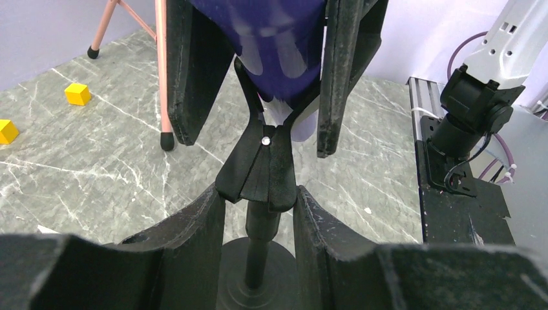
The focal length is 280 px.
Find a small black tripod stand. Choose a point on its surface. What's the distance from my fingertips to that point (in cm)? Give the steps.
Where the fingertips would meet: pixel (261, 189), depth ≈ 14.9 cm
Small black tripod stand: pixel (256, 177), depth ≈ 13.1 cm
Ahead = object depth - fingertip depth = 13.1 - 14.9 = -1.8 cm
Right of the fingertips ≈ -0.2 cm
Down from the fingertips ≈ -0.8 cm
Distance = √(ahead² + right² + down²) = √((-1.8)² + (-0.2)² + (-0.8)²) = 2.0 cm
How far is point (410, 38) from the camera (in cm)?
64.7
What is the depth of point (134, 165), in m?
0.388
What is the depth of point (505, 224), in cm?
38.3
